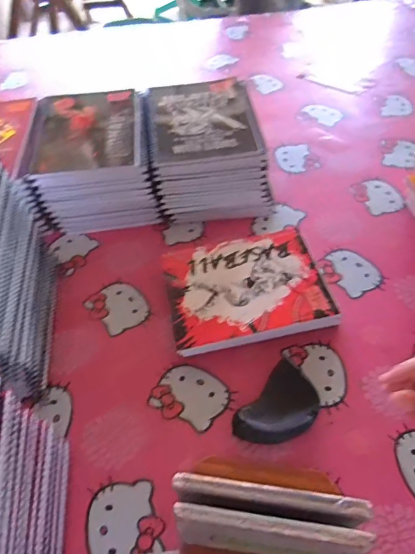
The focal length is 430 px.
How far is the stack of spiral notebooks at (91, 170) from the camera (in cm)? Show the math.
Edges: (17, 170), (155, 170)
Real span: about 21.4 cm
Span in the image = 155 - 17 = 138 px
Depth = focal length * real span / span in the image = 430 * 21.4 / 138 = 66.7 cm
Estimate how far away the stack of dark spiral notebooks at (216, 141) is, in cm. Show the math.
Edges: (210, 81), (210, 220)
Real span: about 21.8 cm
Span in the image = 220 - 81 = 139 px
Depth = focal length * real span / span in the image = 430 * 21.8 / 139 = 67.4 cm
